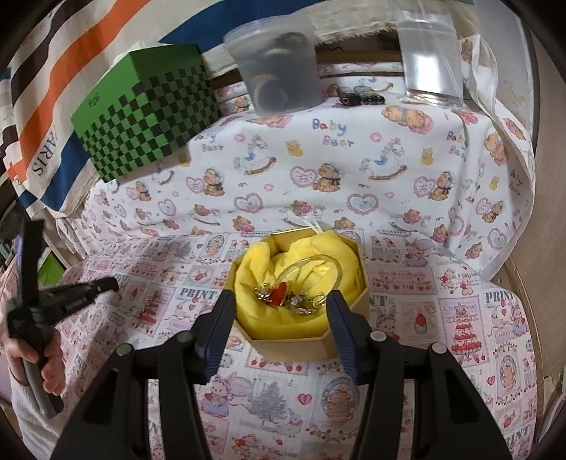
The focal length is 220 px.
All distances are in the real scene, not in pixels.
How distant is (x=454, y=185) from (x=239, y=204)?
25.4 cm

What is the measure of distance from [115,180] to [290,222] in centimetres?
29.9

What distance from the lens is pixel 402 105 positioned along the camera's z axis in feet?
0.490

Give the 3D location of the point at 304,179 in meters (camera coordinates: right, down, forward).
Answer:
(0.025, -0.063, 0.223)

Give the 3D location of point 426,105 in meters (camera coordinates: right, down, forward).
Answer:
(0.137, -0.126, 0.141)

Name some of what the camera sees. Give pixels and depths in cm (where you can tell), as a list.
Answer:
- white bear cloth (333,134): 17.5 cm
- green box (96,101)
- striped cloth (42,156)
- pink patch cloth (198,294): 23.4 cm

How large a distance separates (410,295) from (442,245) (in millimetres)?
99

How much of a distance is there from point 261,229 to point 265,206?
0.135 feet

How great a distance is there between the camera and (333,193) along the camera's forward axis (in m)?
0.228

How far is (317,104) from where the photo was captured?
0.194 metres

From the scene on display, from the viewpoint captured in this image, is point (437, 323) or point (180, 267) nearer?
point (437, 323)

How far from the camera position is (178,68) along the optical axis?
180mm

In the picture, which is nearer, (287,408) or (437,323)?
(287,408)

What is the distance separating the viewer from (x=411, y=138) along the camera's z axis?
0.511 feet

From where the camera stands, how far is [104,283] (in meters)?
0.208

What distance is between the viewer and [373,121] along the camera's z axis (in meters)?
0.158

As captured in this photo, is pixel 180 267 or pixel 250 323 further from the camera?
pixel 180 267

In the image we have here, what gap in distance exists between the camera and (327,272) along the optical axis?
0.191 m
